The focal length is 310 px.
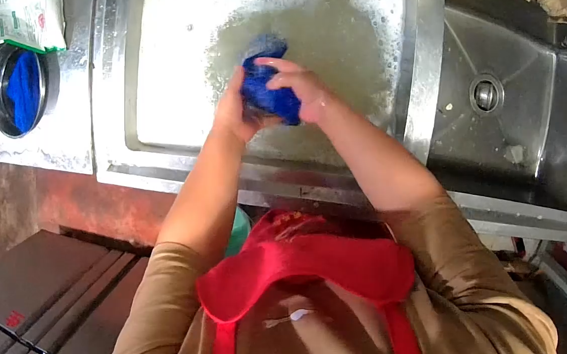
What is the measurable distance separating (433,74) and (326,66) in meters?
0.21

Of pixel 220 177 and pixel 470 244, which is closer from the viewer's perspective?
pixel 470 244

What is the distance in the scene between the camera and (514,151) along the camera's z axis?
66.0cm

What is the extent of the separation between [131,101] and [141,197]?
2.897 feet

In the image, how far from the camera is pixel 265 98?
18.47 inches

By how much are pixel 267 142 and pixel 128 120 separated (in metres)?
0.28

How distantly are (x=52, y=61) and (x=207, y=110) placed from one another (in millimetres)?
347

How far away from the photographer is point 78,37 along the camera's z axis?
17.39 inches

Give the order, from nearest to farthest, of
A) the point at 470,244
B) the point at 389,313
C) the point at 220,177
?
the point at 389,313
the point at 470,244
the point at 220,177

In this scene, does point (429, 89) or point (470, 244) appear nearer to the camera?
point (470, 244)

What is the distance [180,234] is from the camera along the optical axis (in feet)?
1.14

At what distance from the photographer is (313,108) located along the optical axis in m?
0.44

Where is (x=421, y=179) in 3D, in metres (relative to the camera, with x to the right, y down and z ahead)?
(0.168, 0.002, 0.349)

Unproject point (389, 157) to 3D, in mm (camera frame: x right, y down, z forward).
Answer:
(134, -25, 375)

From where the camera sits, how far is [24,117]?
43.9 cm

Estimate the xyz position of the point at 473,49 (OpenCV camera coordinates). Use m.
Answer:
(0.474, -0.313, 0.608)

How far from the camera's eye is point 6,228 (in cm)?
135.6

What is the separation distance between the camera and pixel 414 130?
1.560 ft

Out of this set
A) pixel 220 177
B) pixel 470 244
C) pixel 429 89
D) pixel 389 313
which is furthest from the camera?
pixel 429 89

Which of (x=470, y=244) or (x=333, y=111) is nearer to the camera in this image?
(x=470, y=244)

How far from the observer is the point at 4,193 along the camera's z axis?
1356 mm

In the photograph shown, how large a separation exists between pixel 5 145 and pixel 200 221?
0.63 metres

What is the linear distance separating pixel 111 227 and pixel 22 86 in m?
1.11
